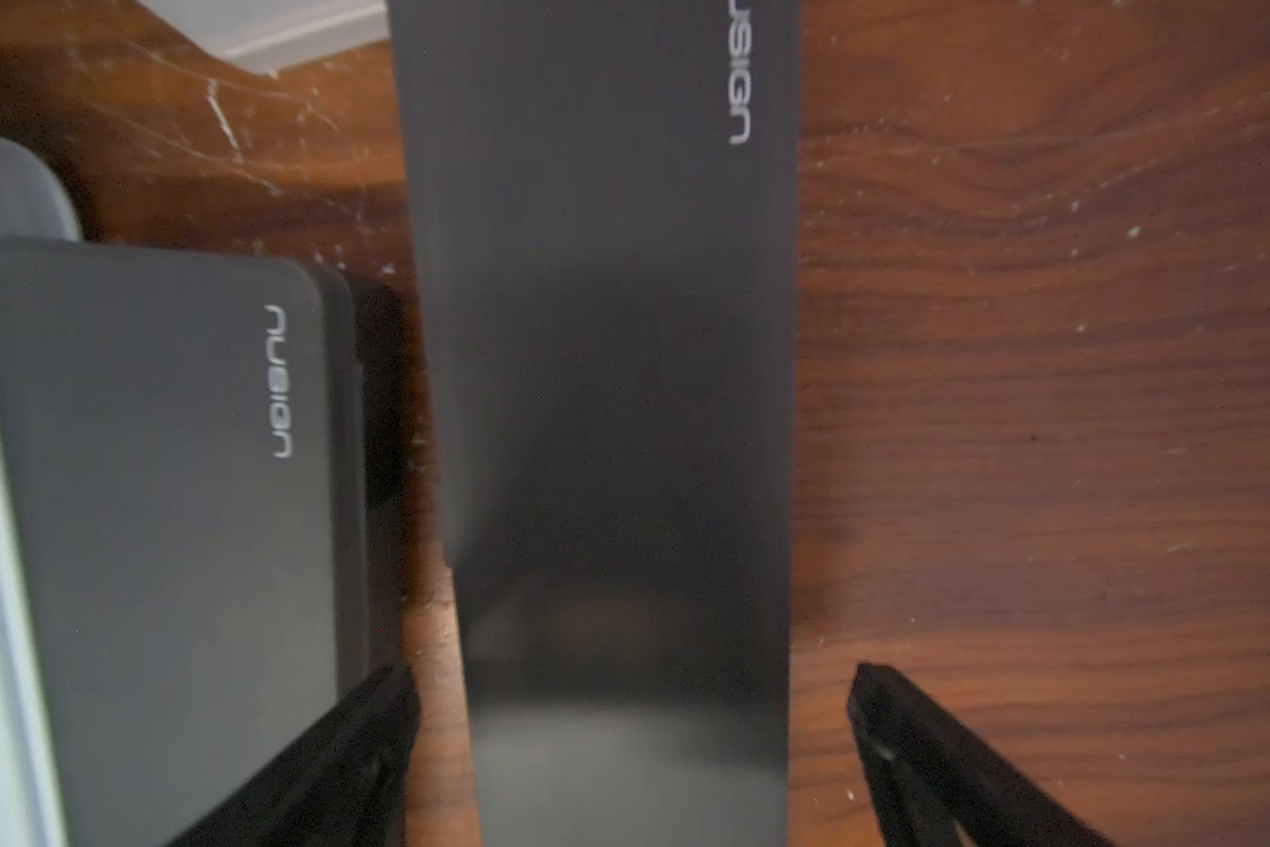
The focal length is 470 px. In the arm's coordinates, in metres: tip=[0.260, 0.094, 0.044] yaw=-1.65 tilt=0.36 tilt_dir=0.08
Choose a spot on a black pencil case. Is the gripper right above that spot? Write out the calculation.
Black pencil case: at (603, 329)
Spot straight below the gripper: (611, 682)
Offset right in the picture ~ -0.002 m
Offset up in the picture ~ 0.068 m
Picture right, in the arm's axes = (cos(yaw), sin(yaw)) = (cos(-1.65), sin(-1.65)) = (-0.079, -0.997)
Picture up, in the arm's axes = (-sin(yaw), cos(yaw)) = (0.997, -0.079)
Move = offset right * picture right + offset up * picture up = -0.002 * (-0.079, -0.997) + 0.068 * (0.997, -0.079) = (0.068, -0.003) m
New position = tip + move = (0.260, 0.094) + (0.068, -0.003) = (0.328, 0.091) m
Distance to move = sqrt(0.068**2 + (-0.003)**2) = 0.068 m
Lined up (within 0.02 m)? 0.068 >= 0.02, so no
